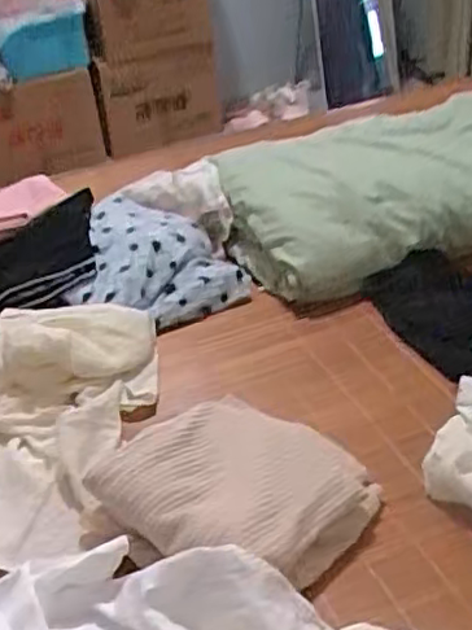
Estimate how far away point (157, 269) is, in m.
1.194
